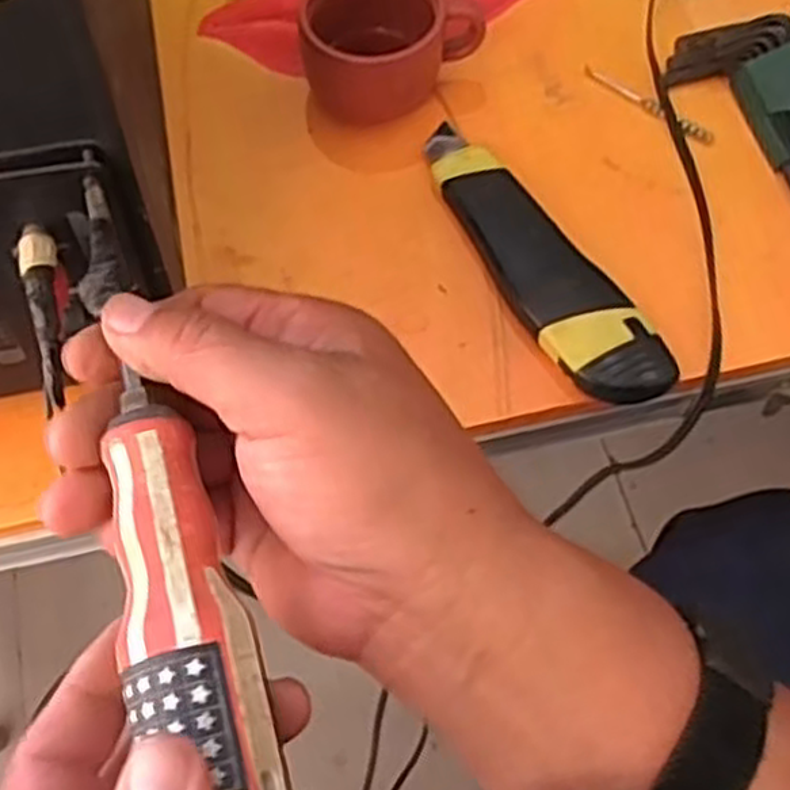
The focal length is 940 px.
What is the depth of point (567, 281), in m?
0.395
